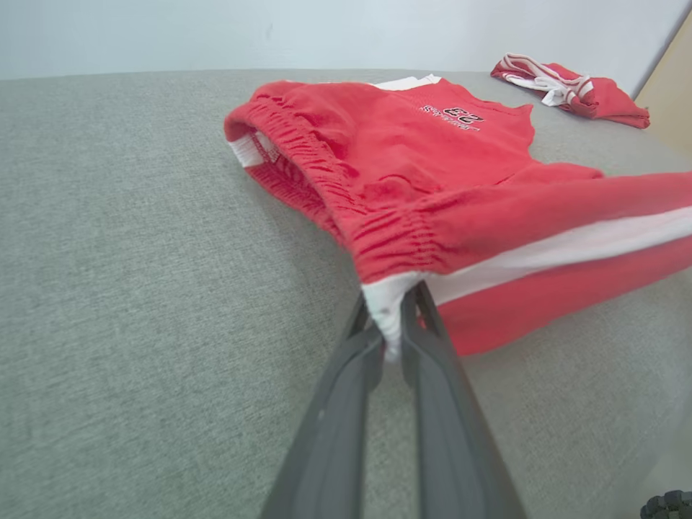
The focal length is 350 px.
| depth at point [571, 431] | 0.157 m |
| camera-to-point [579, 135] distance | 0.393 m |
| point [97, 486] depth | 0.119 m |
| point [282, 132]/point [16, 448] farther from lens | point [282, 132] |
| point [335, 287] distance from point [16, 448] | 0.135 m |
| point [377, 60] camera distance | 0.636 m |
| point [335, 287] z distance from camera | 0.186 m |
| spatial distance point [97, 486] to point [282, 132] | 0.167 m |
